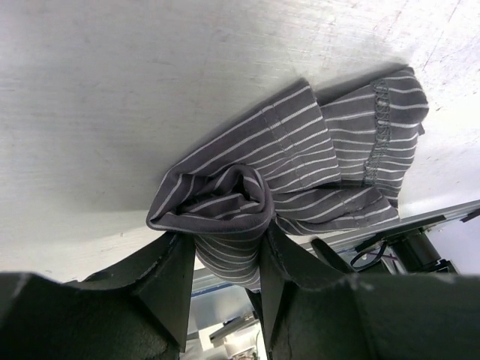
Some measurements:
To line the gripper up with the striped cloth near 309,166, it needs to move three centimetres to the right.
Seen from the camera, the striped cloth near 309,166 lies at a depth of thirteen centimetres.
